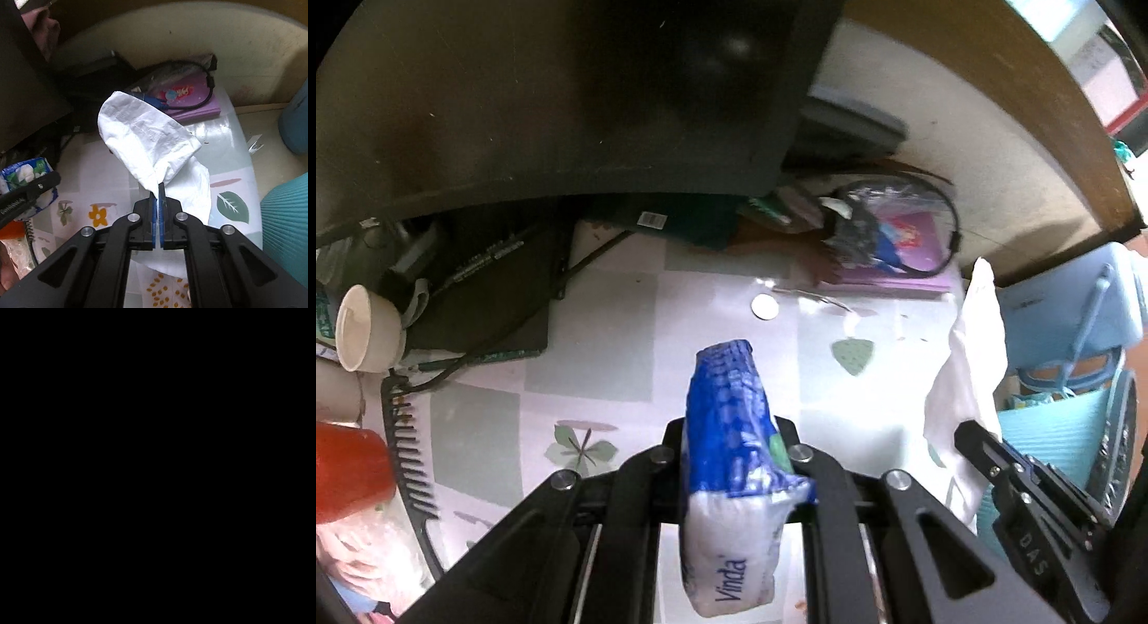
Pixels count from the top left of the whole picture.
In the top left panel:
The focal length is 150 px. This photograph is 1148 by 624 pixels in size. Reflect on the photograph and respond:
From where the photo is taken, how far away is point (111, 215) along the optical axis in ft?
0.74

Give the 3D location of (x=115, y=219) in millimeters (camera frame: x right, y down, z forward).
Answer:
(-63, 106, 221)

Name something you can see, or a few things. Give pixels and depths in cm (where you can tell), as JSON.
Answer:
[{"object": "purple book", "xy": [187, 99], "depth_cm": 23.4}, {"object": "black cable", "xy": [210, 82]}, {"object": "white tissue", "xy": [149, 138], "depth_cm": 13.0}]

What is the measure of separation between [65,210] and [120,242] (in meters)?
0.26

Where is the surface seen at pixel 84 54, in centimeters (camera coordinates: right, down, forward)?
(-13.4, -18.9, 21.2)

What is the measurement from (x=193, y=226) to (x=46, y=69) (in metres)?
0.22

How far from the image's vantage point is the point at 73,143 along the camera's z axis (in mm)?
293

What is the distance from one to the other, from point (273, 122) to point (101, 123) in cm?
44.5

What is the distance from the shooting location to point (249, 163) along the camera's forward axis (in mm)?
186

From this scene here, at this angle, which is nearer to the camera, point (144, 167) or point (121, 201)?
point (144, 167)

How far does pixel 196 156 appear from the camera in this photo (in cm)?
21.8

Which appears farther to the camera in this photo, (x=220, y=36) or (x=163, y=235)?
(x=220, y=36)

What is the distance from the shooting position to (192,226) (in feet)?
0.23

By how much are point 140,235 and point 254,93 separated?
1.523ft

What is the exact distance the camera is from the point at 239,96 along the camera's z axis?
1.169ft

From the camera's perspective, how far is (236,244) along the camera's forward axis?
52 millimetres

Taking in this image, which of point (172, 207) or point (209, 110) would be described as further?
point (209, 110)

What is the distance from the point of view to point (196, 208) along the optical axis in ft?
0.46
